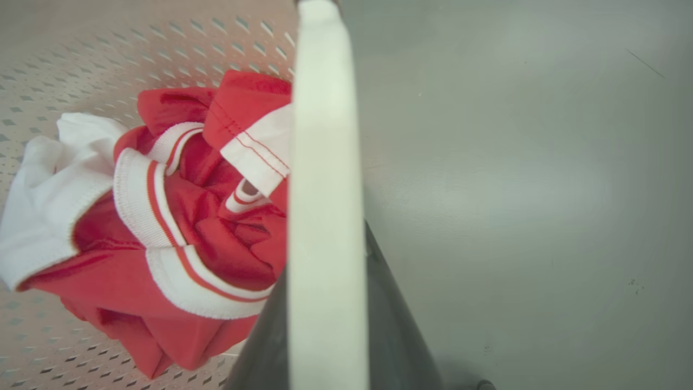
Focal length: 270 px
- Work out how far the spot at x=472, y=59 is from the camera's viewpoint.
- 260 mm
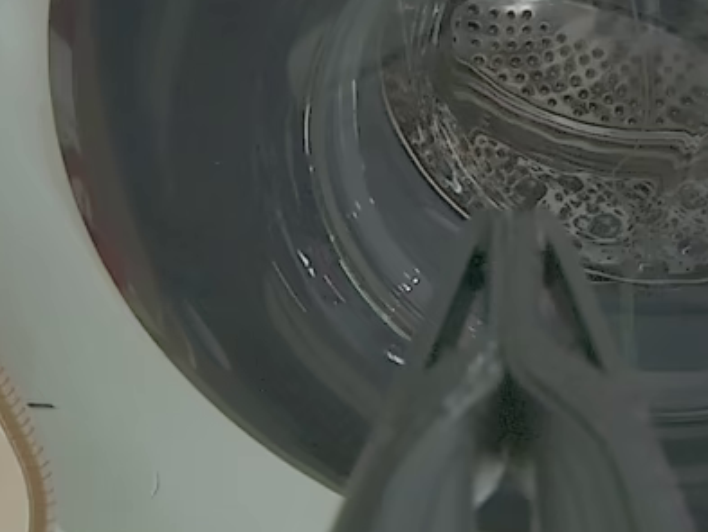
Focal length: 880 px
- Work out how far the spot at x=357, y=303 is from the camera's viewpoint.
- 475 mm
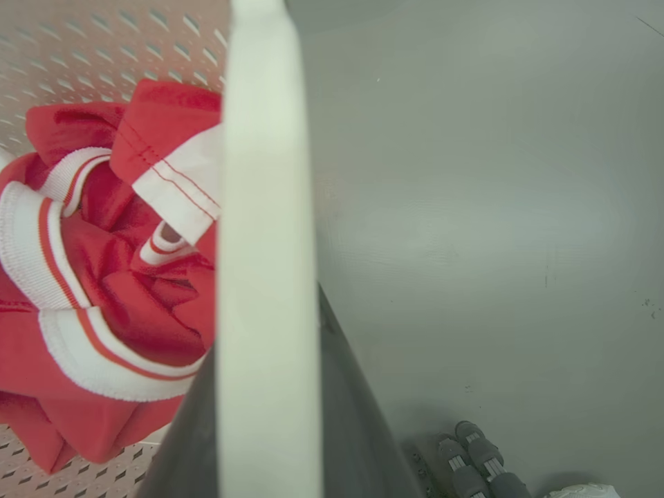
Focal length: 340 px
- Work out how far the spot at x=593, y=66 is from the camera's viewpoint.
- 302 mm
